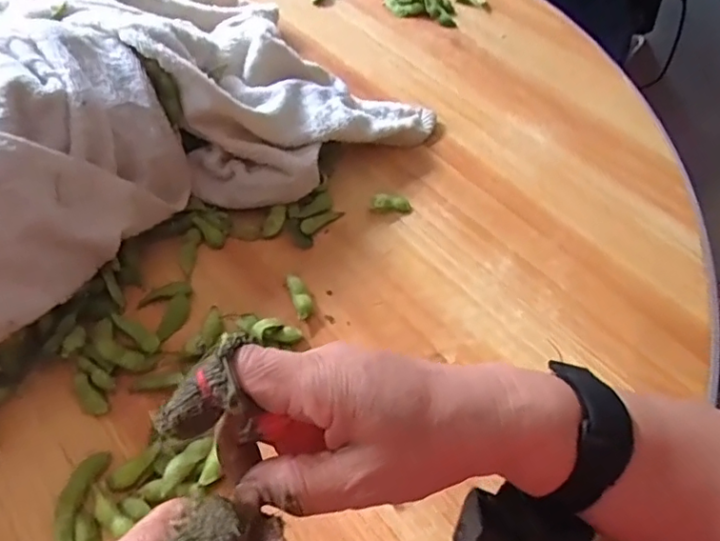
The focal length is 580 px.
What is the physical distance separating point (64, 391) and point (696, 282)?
45.7cm

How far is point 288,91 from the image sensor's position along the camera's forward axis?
1.522 feet

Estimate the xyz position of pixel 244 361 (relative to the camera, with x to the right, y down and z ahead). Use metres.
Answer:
(-0.046, 0.036, 0.229)

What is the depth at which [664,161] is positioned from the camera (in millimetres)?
531

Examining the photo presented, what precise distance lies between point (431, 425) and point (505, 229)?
10.90 inches

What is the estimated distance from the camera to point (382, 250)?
0.448m

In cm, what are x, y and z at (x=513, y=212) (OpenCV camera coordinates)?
(12.9, -4.8, 48.5)

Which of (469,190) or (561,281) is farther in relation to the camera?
(469,190)

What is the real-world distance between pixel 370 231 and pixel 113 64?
0.714 ft

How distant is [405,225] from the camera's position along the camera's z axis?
463 mm

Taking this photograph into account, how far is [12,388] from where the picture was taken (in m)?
0.344

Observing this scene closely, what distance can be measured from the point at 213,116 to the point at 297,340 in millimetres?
172

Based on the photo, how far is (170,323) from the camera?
0.384 m

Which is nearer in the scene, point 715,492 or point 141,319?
point 715,492

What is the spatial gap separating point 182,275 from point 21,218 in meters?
0.113

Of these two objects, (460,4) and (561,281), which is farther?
(460,4)

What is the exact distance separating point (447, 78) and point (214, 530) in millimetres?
499

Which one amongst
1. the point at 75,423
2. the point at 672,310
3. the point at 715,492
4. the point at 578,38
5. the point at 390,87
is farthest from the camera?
the point at 578,38

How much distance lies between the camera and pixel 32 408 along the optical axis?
1.123 feet

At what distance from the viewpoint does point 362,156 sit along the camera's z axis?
51.8 centimetres

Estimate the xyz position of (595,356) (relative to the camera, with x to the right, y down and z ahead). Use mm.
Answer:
(162, 59, 397)

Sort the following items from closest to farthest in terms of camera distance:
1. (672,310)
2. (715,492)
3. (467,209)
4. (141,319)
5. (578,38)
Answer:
1. (715,492)
2. (141,319)
3. (672,310)
4. (467,209)
5. (578,38)

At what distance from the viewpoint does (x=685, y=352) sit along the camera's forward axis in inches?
16.23
